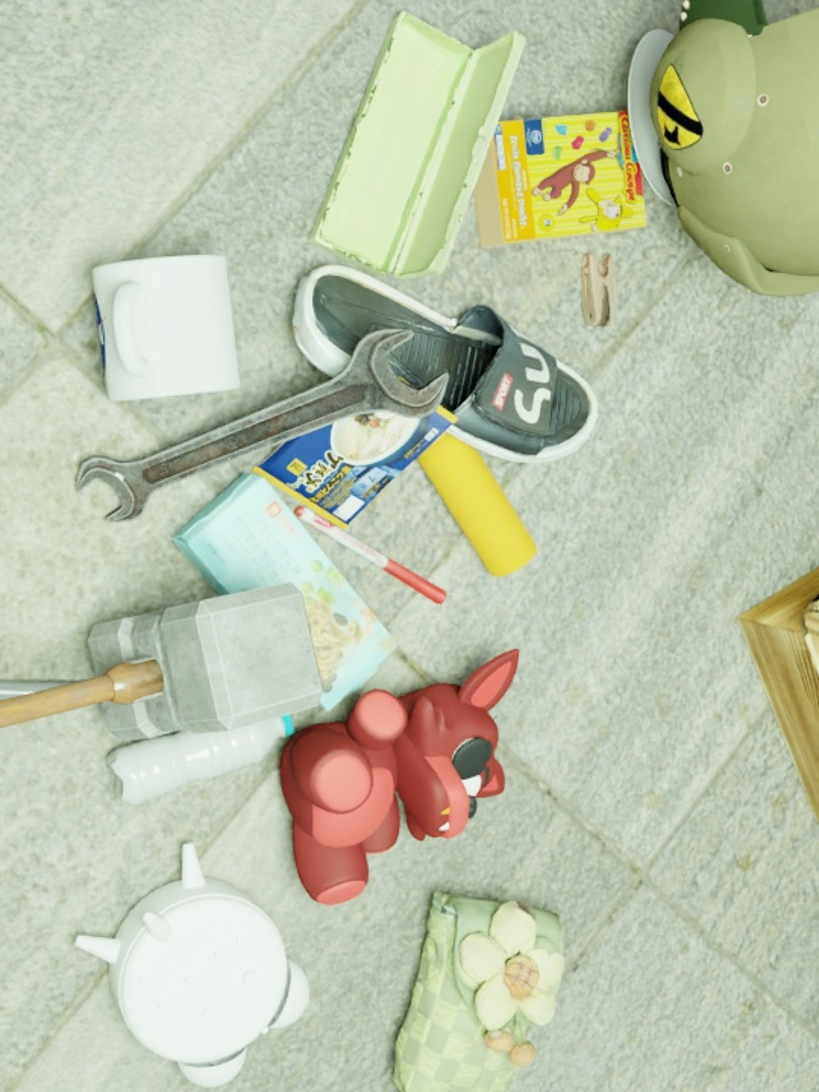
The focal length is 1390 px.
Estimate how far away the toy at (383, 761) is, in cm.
104.6
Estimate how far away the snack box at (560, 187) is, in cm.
108.3
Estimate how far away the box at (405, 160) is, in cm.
101.7
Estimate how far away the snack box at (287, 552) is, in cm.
103.0
